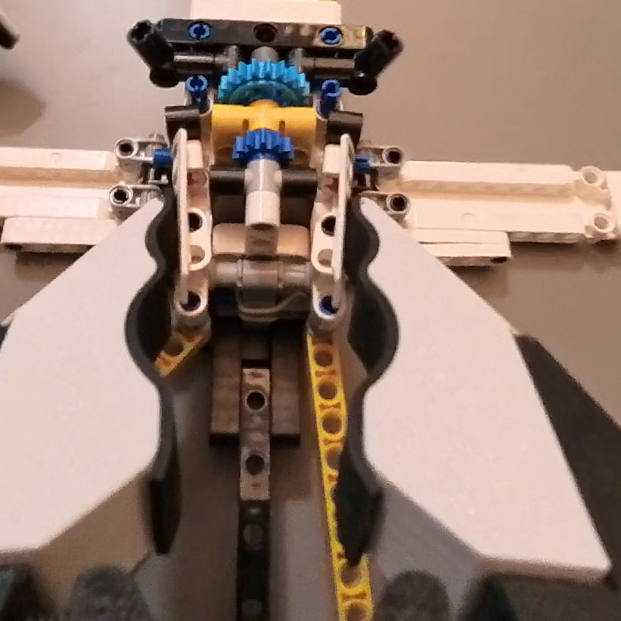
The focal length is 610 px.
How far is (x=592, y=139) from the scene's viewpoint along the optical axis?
209 millimetres

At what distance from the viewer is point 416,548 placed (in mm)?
73

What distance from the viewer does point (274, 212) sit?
128 millimetres

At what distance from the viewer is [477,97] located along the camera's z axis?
20.7 cm
